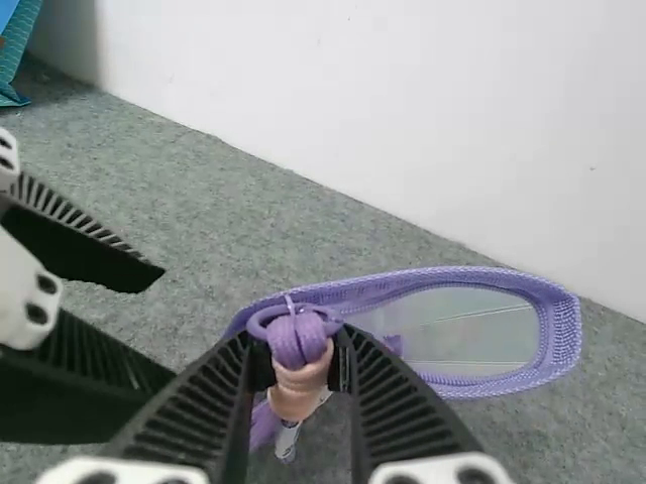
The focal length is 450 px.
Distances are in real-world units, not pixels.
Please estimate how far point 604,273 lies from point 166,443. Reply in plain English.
It comes to 50.6 cm.
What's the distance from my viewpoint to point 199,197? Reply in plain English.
Point 199,197 sits about 47.2 cm away.
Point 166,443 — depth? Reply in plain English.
Point 166,443 sits about 7.9 cm away.
